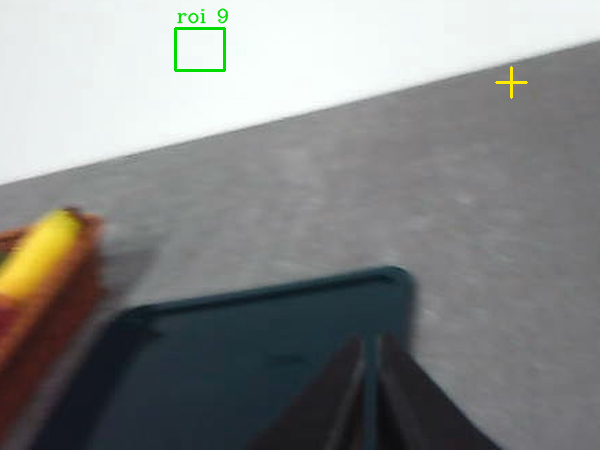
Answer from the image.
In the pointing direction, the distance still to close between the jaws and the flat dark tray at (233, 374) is 25 cm.
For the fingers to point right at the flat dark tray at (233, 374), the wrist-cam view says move down.
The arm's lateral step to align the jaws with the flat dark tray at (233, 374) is 9 cm left.
